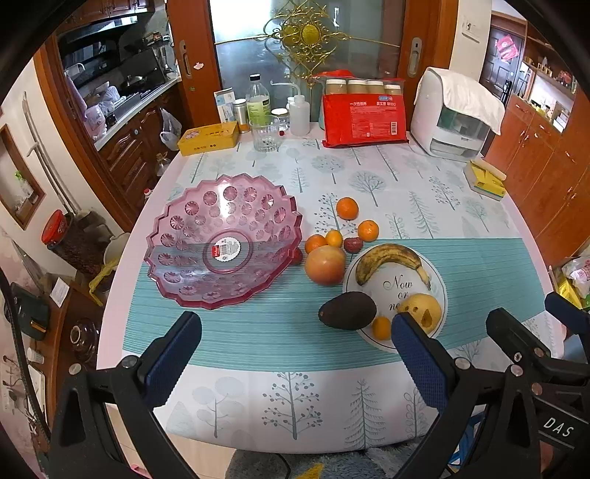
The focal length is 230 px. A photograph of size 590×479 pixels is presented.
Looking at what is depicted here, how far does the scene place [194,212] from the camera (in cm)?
42.1

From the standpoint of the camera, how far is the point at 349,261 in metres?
0.393

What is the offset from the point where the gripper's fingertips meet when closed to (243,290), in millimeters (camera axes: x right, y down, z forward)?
(-71, 23, 185)

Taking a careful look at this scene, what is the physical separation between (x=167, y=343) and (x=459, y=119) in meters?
0.801

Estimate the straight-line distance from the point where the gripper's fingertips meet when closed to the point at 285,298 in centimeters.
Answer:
23.3

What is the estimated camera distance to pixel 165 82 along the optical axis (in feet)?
4.613

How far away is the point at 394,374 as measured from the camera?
0.281m

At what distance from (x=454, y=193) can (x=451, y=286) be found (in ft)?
0.997

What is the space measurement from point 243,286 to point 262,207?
0.540 feet

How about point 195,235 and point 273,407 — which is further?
point 195,235

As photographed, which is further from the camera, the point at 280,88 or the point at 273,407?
the point at 280,88

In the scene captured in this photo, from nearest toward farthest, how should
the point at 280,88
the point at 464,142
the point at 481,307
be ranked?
1. the point at 481,307
2. the point at 464,142
3. the point at 280,88

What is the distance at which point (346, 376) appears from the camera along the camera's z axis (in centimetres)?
28.6

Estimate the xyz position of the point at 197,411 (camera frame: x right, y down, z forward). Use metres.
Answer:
(-0.144, 0.241, 0.254)

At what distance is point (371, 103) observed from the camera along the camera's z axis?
0.511 meters

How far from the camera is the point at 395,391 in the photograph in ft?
0.871

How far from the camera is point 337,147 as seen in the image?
1.973 ft

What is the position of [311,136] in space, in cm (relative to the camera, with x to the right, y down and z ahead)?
(5.6, -34.9, 63.6)

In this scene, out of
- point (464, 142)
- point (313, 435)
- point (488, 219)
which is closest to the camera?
point (313, 435)

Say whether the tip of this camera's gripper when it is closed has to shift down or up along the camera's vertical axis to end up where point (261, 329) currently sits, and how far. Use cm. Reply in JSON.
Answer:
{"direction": "down", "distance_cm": 8.7}

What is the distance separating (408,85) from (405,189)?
42.9 centimetres

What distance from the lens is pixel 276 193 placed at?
40.4 cm

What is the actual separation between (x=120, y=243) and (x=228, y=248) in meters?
1.262

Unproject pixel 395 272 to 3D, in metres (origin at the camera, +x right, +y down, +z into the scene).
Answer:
(0.182, 0.040, 0.378)

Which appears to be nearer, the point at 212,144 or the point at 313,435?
the point at 313,435

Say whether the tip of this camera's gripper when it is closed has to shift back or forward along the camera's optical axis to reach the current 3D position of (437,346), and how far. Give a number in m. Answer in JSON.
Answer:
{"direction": "back", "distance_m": 0.057}

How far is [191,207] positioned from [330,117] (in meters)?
0.422
